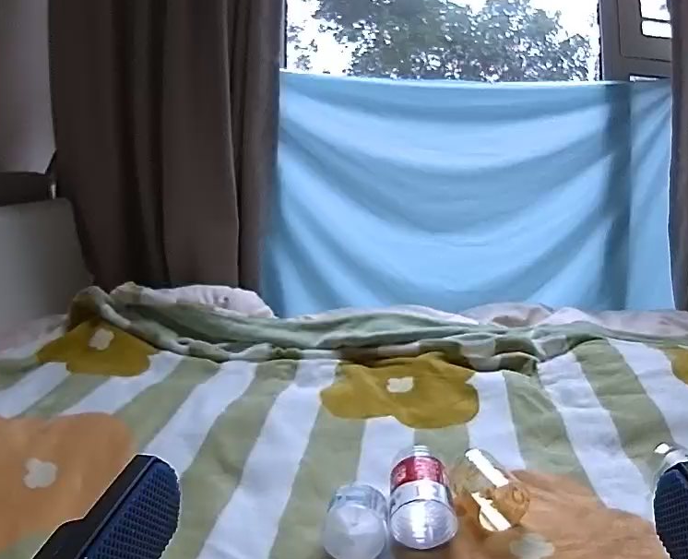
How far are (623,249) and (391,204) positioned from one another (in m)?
0.623

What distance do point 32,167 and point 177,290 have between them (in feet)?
1.941

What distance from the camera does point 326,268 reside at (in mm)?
1467

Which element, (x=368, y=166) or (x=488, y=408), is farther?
(x=368, y=166)

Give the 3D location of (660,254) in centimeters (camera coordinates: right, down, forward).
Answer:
(82.4, -7.3, 132.5)

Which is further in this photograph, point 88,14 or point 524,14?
point 524,14

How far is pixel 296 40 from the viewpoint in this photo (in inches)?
55.36

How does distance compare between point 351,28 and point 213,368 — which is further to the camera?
point 351,28

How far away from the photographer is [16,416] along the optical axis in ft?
2.116

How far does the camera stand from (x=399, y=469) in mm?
568

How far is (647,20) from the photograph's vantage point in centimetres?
125.3

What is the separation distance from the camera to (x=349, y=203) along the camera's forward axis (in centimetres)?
142.9

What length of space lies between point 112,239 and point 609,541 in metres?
1.233

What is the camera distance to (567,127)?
1.327m

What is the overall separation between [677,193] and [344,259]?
0.859m

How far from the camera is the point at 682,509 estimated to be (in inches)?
3.41

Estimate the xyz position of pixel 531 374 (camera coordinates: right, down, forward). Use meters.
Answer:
(0.306, 0.155, 0.889)

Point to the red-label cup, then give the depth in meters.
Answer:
(420, 497), 0.501 meters
